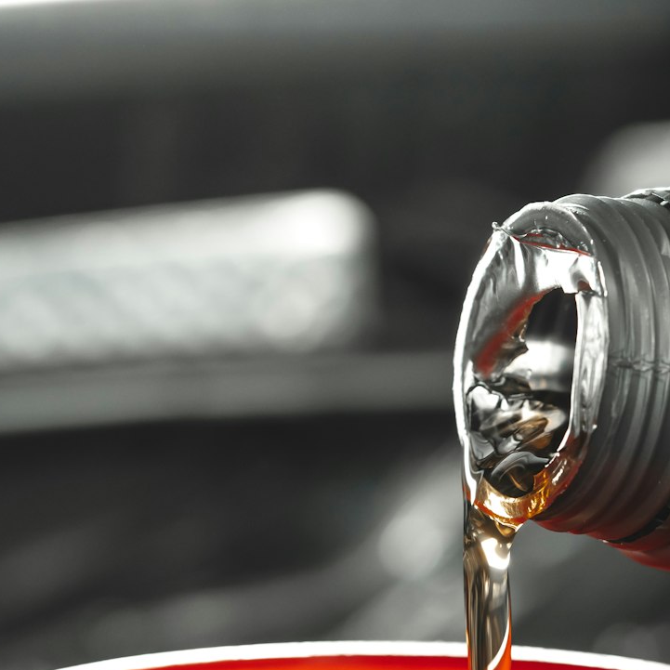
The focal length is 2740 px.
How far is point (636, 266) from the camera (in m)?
0.343
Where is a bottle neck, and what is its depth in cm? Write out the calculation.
Location: (602, 367)
Edge pixels: (576, 531), (624, 200)
Span in the image = sqrt((624 - 576)**2 + (531 - 200)**2) = 334 px
Real span ~ 4.3 cm
Depth = focal length * real span / span in the image = 2740 * 4.3 / 334 = 35.3 cm
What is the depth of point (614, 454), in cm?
34.7
